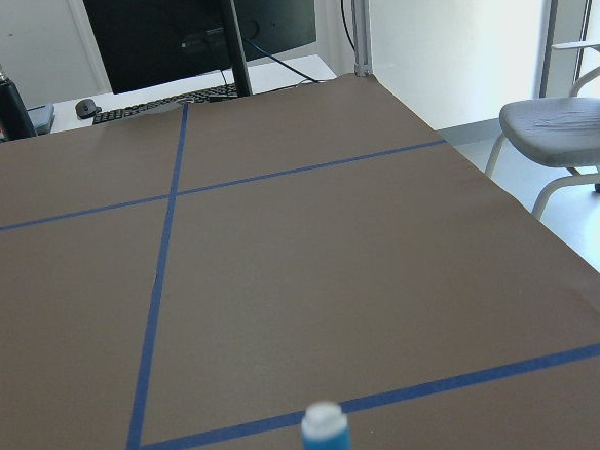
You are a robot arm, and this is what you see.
How much extra depth does pixel (505, 60) have over pixel (589, 316)? Answer: 205.2 cm
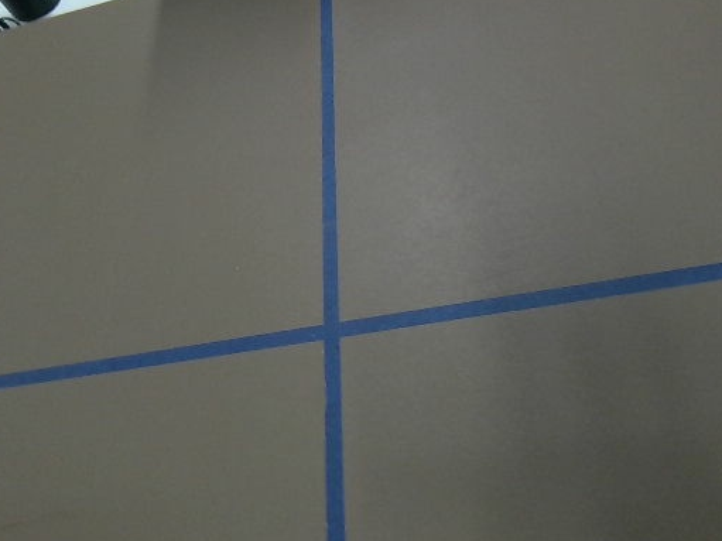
How much extra depth does pixel (431, 167) have over pixel (267, 452)? Answer: 6.8 cm
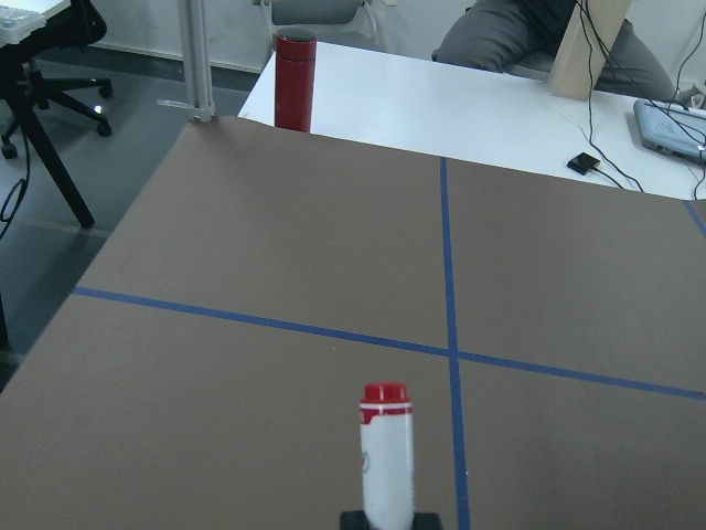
How much extra depth does pixel (131, 151) have over pixel (467, 360)? Answer: 162.5 cm
